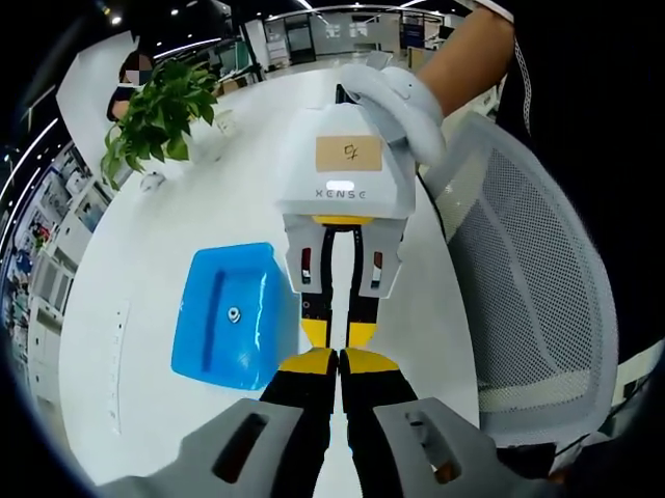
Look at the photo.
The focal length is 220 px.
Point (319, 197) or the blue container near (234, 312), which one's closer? point (319, 197)
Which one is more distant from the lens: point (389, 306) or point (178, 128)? point (178, 128)
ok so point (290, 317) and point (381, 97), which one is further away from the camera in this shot point (290, 317)
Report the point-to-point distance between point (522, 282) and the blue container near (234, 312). 368 mm
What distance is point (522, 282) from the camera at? 196 mm
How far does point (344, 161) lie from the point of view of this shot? 78 mm
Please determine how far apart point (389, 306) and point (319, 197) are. 199 mm
